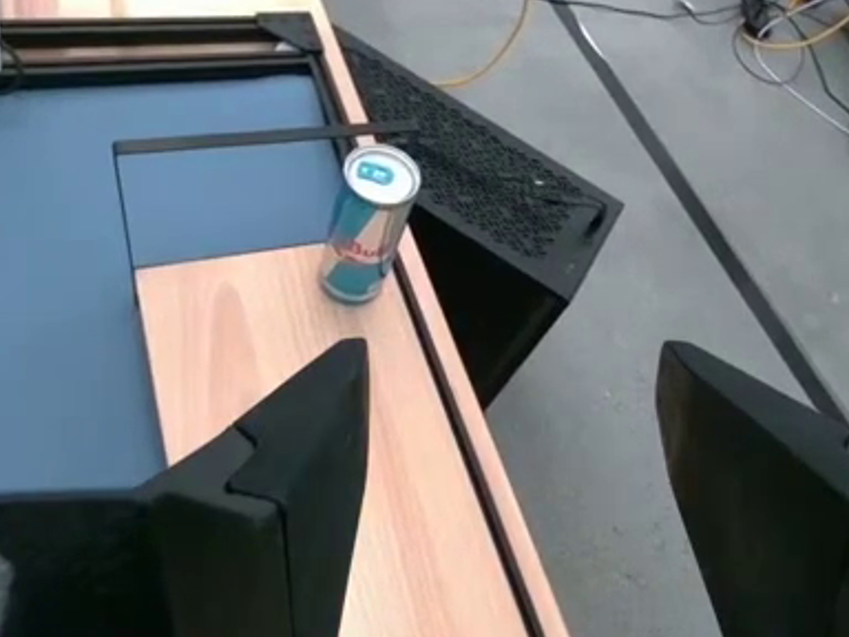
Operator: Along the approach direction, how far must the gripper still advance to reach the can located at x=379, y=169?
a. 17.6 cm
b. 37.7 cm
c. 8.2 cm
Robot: b
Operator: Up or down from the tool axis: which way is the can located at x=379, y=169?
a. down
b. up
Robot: a
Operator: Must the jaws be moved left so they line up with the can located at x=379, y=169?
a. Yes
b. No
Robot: a
